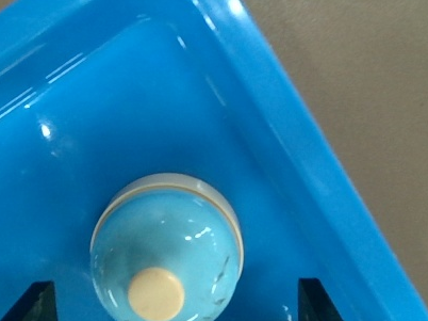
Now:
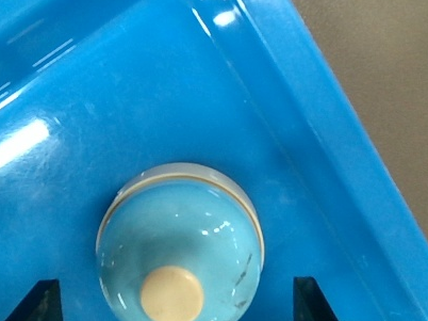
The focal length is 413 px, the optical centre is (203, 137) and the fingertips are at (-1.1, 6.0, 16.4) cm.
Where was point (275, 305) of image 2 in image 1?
[259, 302]
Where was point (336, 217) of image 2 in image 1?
[308, 221]
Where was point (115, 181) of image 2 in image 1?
[109, 189]
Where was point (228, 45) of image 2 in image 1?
[209, 67]
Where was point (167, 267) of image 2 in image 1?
[152, 268]
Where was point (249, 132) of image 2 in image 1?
[229, 145]
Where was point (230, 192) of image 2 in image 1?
[211, 200]
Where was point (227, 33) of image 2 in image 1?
[207, 57]
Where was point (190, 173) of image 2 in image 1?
[174, 183]
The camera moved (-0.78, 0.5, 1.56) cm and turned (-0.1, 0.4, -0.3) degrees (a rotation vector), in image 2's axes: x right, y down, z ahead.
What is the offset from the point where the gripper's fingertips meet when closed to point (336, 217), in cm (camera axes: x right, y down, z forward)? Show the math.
Same point in image 1: (308, 221)
Lens distortion: small
With the camera's turn undone = (308, 221) rotated by (0.1, -0.4, 0.3) degrees = (304, 221)
Parallax in x = 304 - 336 = -32 px
Pixels from centre = 304 - 203 = 101 px
Depth = (focal length × move right - pixels from centre × move ahead) / parallax = (413 × (-0.78) - 101 × 1.56) / (-32) = (-322.14 - 157.56) / (-32) = -479.7 / (-32) = 15.0 cm
Right of the camera = (x - centre x) × depth / focal length = (336 - 203) × 15.0 / 413 = 4.8 cm
Down from the camera = (y - centre y) × depth / focal length = (217 - 137) × 15.0 / 413 = 2.9 cm
From the fingertips = (right, down, depth) - fingertips = (4.8, 2.9, 15.0) - (-1.1, 6.0, 16.4) = (5.9, -3.1, -1.4) cm
Would the fingertips close on that exact spot? no
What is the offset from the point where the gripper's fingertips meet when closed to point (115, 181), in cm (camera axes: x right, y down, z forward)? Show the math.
Same point in image 1: (109, 189)
Lens distortion: small
With the camera's turn undone = (109, 189) rotated by (0.1, -0.4, 0.3) degrees = (106, 188)
Parallax in x = 106 - 115 = -9 px, too small to triangulate
Depth by eye ≈ 16.5 cm
Right of the camera = (x - centre x) × depth / focal length = (115 - 203) × 16.5 / 413 = -3.5 cm
Down from the camera = (y - centre y) × depth / focal length = (181 - 137) × 16.5 / 413 = 1.8 cm
From the fingertips = (right, down, depth) - fingertips = (-3.5, 1.8, 16.5) - (-1.1, 6.0, 16.4) = (-2.4, -4.2, 0.1) cm
Would the fingertips close on that exact spot? no
